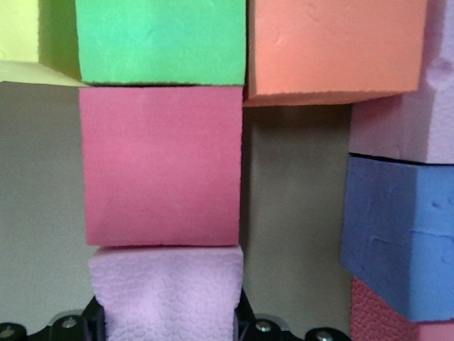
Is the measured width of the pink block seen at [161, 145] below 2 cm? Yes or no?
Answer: No.
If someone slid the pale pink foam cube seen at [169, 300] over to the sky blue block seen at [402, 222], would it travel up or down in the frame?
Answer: Up.
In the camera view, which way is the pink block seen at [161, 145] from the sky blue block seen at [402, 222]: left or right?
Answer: Left.
